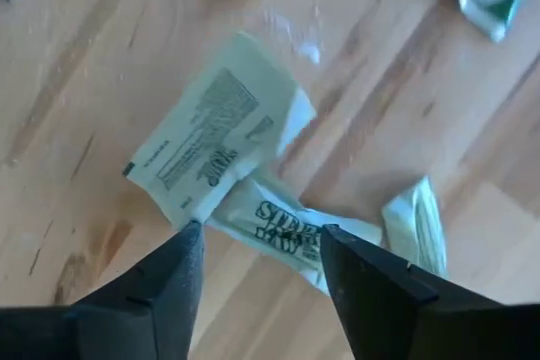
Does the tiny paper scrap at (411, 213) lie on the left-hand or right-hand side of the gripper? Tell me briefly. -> Should be right.
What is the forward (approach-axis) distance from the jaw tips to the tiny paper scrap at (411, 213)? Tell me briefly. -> That'd be 1.4 centimeters.
